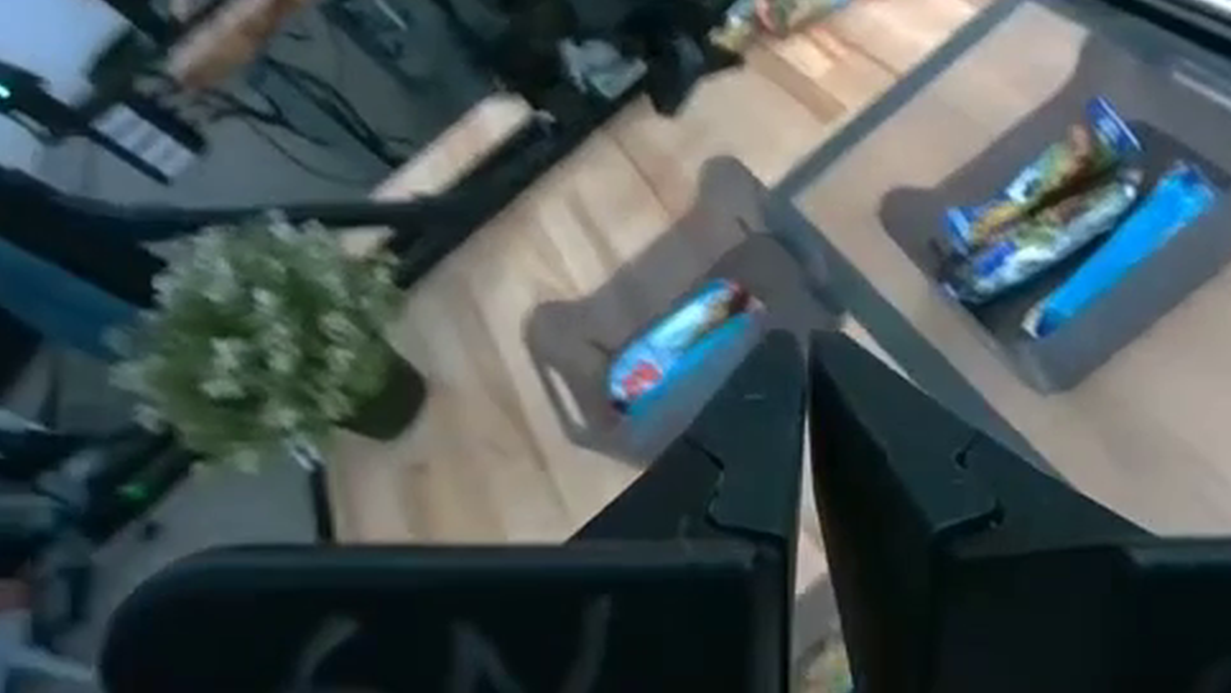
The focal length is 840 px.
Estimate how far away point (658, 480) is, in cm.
6.7
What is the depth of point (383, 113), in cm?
248.7
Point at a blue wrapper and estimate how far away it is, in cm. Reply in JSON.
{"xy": [1183, 194], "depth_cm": 47.8}
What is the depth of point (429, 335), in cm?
75.4
